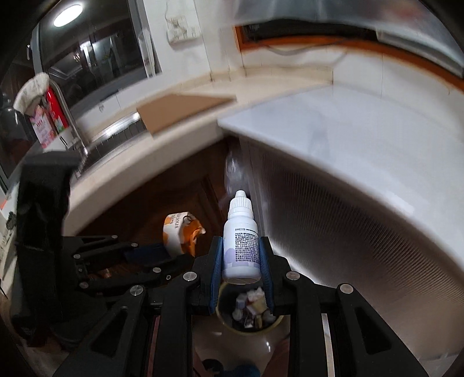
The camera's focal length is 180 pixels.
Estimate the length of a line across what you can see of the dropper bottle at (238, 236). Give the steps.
Real size ≈ 2.4 cm
Edges: (222, 236), (258, 236)
Size in the image = 258 - 222 = 36 px
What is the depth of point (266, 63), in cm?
53.3
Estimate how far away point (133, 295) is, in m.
0.06
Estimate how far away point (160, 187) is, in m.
0.28
